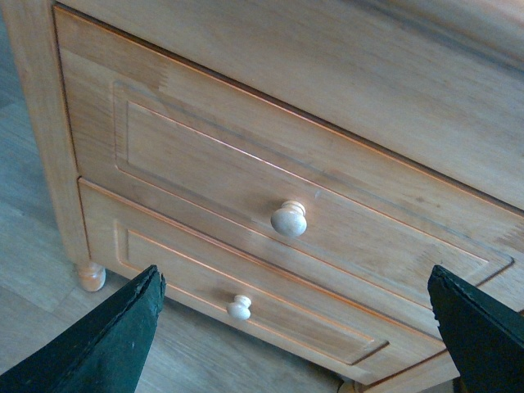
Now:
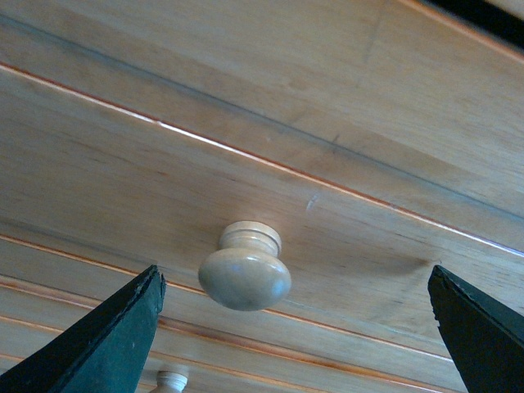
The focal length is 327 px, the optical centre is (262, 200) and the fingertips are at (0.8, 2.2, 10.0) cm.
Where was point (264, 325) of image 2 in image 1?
[297, 261]
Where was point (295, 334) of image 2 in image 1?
[313, 269]
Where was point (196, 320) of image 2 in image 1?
[263, 255]
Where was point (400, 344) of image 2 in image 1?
[369, 281]
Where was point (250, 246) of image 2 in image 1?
[291, 208]
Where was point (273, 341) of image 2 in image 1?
[302, 274]
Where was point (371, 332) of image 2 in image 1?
[352, 270]
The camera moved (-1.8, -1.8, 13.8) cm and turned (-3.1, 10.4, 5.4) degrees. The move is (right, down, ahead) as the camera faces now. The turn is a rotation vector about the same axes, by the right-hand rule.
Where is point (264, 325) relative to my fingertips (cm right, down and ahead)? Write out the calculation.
Same point in image 1: (297, 261)
Lens distortion: small
With the camera's turn undone = (297, 261) rotated by (3.1, -10.4, -5.4) degrees = (242, 242)
Shift in y = 242 - 325 = -83 px
Pixels from centre = 242 - 200 = 42 px
Depth = (focal length * move down - pixels from centre * move ahead) / shift = (327 * (-1.8) - 42 * 13.8) / (-83) = (-588.6 - 579.6) / (-83) = -1168.2 / (-83) = 14.1 cm
Right of the camera = (x - centre x) * depth / focal length = (264 - 262) * 14.1 / 327 = 0.1 cm
Down from the camera = (y - centre y) * depth / focal length = (325 - 200) * 14.1 / 327 = 5.4 cm
Offset = (right, down, depth) - fingertips = (0.1, 5.4, 14.1) - (0.8, 2.2, 10.0) = (-0.7, 3.2, 4.1) cm
Between the fingers? no
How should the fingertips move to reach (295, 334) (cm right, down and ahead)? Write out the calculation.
Same point in image 1: (313, 269)
Lens distortion: small
With the camera's turn undone = (313, 269) rotated by (3.1, -10.4, -5.4) degrees = (258, 248)
Shift in y = 248 - 334 = -86 px
Pixels from centre = 248 - 200 = 48 px
Depth = (focal length * move down - pixels from centre * move ahead) / shift = (327 * (-1.8) - 48 * 13.8) / (-86) = (-588.6 - 662.4) / (-86) = -1251 / (-86) = 14.5 cm
Right of the camera = (x - centre x) * depth / focal length = (295 - 262) * 14.5 / 327 = 1.5 cm
Down from the camera = (y - centre y) * depth / focal length = (334 - 200) * 14.5 / 327 = 5.9 cm
Offset = (right, down, depth) - fingertips = (1.5, 5.9, 14.5) - (0.8, 2.2, 10.0) = (0.7, 3.7, 4.5) cm
Between the fingers? no
